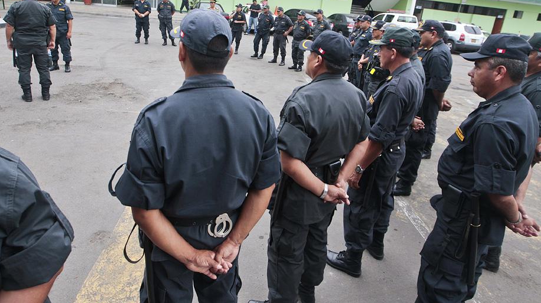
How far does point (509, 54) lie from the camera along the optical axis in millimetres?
2214

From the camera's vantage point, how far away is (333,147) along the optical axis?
7.68 feet

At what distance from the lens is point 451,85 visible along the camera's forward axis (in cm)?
1175

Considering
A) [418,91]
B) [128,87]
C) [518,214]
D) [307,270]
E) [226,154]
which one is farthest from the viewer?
[128,87]

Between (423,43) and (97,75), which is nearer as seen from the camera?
(423,43)

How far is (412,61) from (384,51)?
64 centimetres

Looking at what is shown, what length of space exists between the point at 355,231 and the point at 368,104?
1.09 meters

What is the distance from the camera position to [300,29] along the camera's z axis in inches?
429

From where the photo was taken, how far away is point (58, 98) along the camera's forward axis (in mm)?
6412

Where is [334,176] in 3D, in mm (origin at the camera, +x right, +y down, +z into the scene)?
(409, 162, 2458)

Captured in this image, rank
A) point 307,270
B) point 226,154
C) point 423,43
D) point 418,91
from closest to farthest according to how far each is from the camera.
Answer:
point 226,154, point 307,270, point 418,91, point 423,43

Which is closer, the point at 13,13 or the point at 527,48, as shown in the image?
the point at 527,48

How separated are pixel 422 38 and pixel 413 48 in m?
1.91

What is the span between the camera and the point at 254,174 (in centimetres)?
174

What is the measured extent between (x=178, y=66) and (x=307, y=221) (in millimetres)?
8159

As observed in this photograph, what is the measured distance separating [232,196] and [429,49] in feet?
14.1

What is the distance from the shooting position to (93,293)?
2.63m

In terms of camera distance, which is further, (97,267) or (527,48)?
(97,267)

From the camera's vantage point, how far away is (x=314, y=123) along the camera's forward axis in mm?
2183

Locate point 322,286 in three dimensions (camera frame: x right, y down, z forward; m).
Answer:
(0.40, 1.06, 3.03)

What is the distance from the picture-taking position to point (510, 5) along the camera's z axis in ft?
91.1

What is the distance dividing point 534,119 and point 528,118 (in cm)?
19

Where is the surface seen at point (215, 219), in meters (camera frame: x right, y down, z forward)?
(-0.26, 0.31, 1.74)
